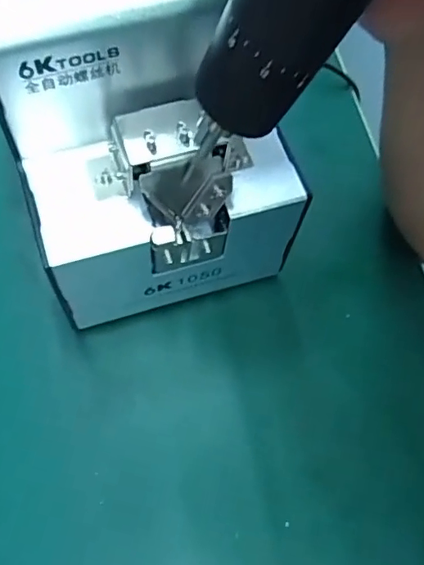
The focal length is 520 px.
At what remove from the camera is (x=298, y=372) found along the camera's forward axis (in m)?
0.30

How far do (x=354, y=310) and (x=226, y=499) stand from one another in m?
0.13

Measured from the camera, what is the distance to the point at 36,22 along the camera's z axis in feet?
0.65

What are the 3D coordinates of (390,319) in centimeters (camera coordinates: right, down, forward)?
(10.6, 2.4, 31.4)

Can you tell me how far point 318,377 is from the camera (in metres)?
0.30

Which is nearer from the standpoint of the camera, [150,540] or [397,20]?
[397,20]

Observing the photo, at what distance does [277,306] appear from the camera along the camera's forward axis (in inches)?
12.37

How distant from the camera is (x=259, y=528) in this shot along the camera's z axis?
26.8 centimetres

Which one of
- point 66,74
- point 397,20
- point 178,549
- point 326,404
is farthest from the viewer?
point 326,404

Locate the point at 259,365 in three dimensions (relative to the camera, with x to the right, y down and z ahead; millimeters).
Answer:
(28, 51, 304)

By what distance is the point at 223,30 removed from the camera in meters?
0.17

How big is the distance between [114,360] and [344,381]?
0.439 feet

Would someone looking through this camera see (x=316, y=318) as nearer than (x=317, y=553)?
No

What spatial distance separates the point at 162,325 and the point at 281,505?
120mm

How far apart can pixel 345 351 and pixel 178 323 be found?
10.0cm

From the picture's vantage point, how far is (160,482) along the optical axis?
0.28 metres

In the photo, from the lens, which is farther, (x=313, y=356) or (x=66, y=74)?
(x=313, y=356)

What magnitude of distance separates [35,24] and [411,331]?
24.7 cm

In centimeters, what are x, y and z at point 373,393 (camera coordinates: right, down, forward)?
(9.3, 6.6, 29.9)

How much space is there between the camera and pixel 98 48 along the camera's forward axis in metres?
0.21

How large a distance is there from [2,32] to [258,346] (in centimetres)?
19.9

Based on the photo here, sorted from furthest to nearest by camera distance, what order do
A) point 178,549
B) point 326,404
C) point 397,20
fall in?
point 326,404
point 178,549
point 397,20

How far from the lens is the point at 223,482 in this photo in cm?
27.9
